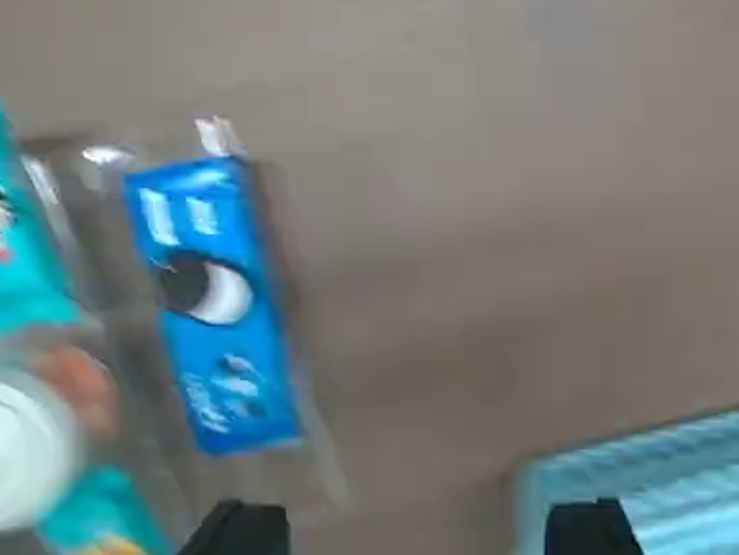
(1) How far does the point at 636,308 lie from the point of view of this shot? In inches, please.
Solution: Approximately 20.8 in.
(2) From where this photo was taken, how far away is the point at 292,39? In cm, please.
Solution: Close to 50.5 cm.
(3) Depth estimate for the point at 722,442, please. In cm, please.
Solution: 49.5 cm from the camera.
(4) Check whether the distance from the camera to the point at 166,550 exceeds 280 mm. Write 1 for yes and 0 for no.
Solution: 1
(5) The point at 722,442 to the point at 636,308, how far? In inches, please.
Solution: I get 4.4 in.
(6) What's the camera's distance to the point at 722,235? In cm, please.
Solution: The point at 722,235 sits about 51.6 cm away.
